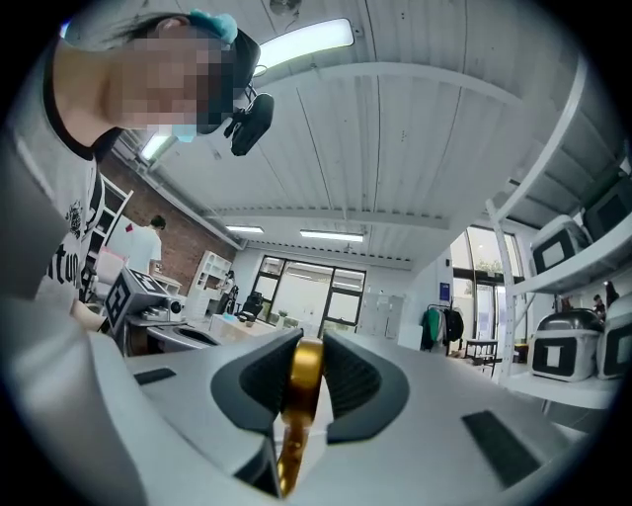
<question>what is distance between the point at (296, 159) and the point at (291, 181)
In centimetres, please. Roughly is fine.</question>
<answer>40 cm</answer>
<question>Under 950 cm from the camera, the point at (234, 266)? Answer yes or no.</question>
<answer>Yes</answer>
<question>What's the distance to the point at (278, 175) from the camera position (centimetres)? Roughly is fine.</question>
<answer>199 cm</answer>
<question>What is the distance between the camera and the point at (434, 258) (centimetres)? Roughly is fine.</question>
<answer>246 cm</answer>
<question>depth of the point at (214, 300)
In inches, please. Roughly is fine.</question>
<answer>145 in</answer>
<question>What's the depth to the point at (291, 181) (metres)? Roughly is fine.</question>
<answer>2.06 m</answer>
